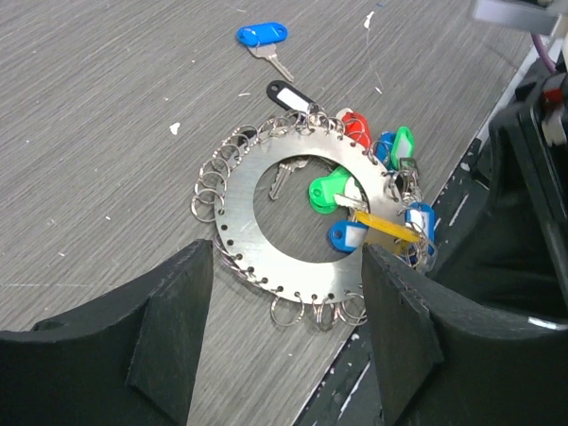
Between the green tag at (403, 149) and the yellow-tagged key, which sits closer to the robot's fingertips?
yellow-tagged key
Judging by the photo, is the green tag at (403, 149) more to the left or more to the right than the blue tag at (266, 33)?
right
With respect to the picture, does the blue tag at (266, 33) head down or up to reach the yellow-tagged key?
down
